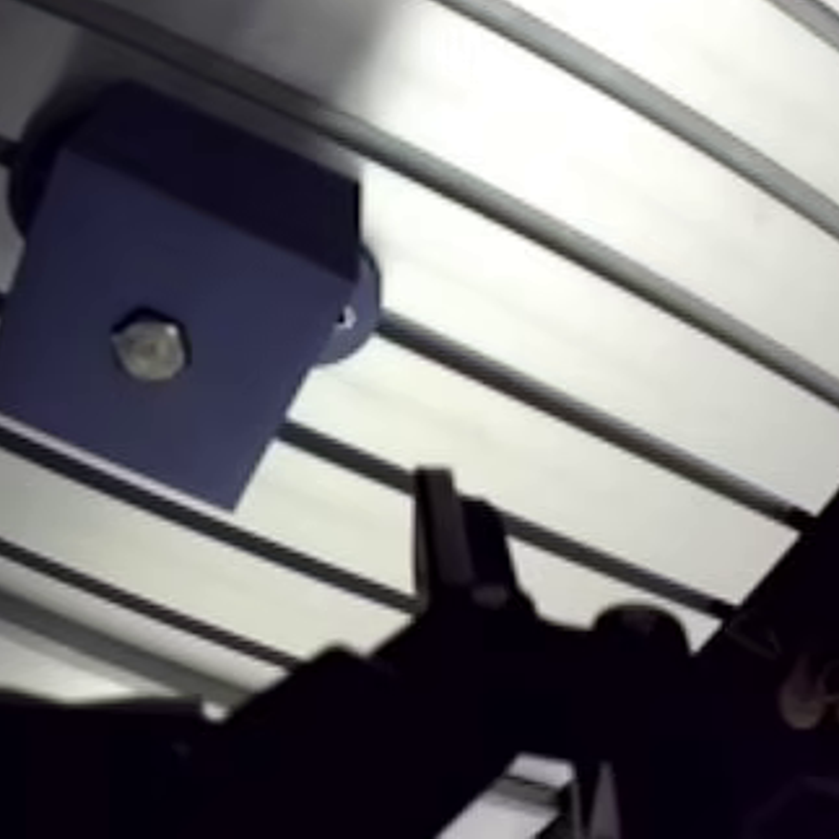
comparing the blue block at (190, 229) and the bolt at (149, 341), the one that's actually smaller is the bolt.
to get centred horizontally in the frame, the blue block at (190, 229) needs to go right.
